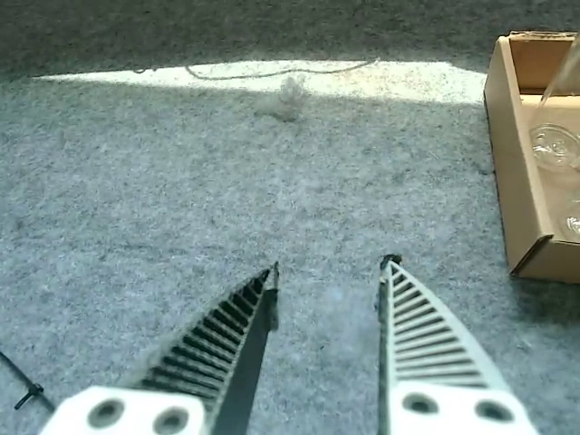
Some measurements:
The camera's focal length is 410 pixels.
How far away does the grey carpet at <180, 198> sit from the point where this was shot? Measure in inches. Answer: It's about 10 in away.
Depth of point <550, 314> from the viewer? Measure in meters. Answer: 0.20 m.
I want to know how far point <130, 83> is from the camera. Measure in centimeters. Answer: That's 33 cm.
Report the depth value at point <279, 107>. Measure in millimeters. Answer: It's 302 mm away.
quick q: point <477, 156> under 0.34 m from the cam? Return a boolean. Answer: True
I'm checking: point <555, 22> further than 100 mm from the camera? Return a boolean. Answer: True
